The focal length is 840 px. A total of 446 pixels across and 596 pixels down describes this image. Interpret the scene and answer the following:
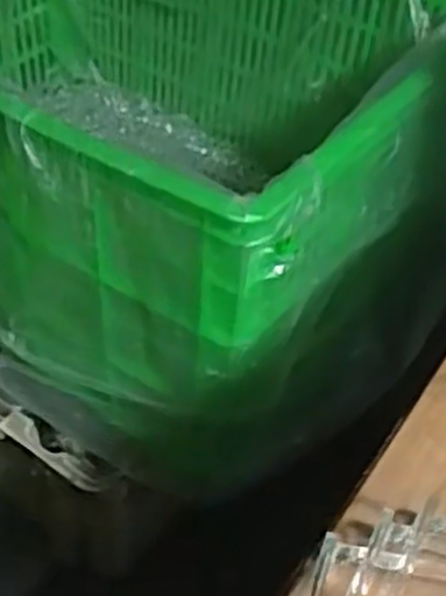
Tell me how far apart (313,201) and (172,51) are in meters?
0.501

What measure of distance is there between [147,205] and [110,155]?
46 millimetres

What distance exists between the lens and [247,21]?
1004 millimetres

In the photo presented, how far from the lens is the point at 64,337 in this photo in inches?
32.69

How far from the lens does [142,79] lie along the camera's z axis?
1.116 metres

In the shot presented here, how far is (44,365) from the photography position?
86.4cm

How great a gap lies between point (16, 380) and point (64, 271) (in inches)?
7.25

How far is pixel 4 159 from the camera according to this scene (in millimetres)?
725

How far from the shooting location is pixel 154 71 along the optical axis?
3.611 ft

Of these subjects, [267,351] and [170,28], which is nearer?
[267,351]

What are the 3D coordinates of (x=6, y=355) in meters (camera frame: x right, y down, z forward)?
(-0.235, 0.062, 0.897)

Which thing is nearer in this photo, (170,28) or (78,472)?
(78,472)

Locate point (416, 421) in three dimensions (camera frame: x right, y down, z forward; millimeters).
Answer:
(95, 62, 420)

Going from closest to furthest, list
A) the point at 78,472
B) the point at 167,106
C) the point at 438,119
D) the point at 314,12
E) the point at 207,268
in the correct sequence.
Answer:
the point at 207,268 → the point at 438,119 → the point at 78,472 → the point at 314,12 → the point at 167,106

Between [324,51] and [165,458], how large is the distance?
1.620ft

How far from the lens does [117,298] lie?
752 mm

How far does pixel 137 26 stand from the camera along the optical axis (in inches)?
41.90

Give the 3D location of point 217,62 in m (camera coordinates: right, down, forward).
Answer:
(-0.009, -0.280, 1.054)

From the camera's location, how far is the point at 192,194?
0.616m

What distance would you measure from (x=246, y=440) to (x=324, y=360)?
0.110 meters

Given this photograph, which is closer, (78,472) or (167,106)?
(78,472)

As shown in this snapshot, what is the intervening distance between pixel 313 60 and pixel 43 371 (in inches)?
18.68

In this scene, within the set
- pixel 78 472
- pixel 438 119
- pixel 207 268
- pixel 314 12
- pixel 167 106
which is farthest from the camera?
pixel 167 106
